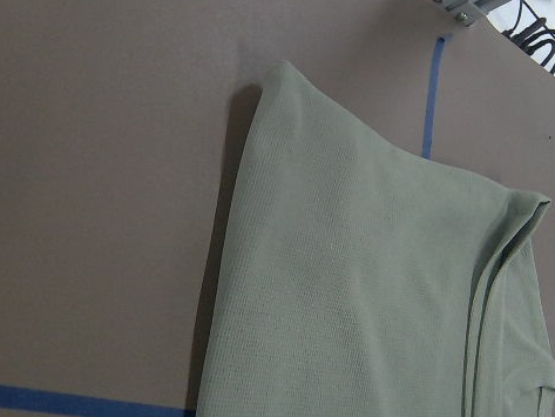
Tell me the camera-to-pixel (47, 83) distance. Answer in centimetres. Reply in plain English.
28.8 centimetres or so.
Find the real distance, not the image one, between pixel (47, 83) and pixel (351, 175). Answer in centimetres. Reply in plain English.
My estimate is 21.0 centimetres.
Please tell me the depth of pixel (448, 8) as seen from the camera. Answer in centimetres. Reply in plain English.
Depth: 49.7 centimetres.
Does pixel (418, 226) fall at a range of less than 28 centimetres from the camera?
No
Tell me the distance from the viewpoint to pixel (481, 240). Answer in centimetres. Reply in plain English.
Roughly 47.9 centimetres from the viewpoint.
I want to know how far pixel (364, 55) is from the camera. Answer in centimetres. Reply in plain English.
43.3 centimetres from the camera.
